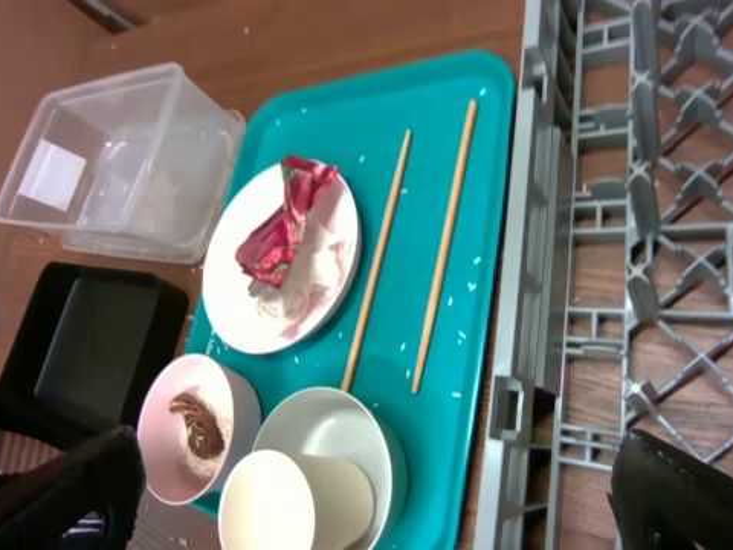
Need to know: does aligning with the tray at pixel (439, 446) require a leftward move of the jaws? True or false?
false
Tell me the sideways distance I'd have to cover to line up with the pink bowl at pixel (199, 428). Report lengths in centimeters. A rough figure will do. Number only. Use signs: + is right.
-15
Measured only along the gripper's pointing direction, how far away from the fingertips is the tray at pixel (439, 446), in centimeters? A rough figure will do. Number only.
19
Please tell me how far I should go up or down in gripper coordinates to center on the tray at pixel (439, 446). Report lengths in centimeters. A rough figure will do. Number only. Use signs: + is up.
-18
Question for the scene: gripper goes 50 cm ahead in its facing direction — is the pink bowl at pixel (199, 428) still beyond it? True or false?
false
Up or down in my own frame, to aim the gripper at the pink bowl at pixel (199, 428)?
down
